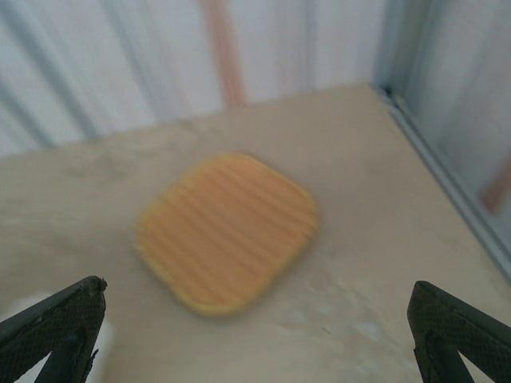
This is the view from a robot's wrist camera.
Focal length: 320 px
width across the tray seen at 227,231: 0.197m.
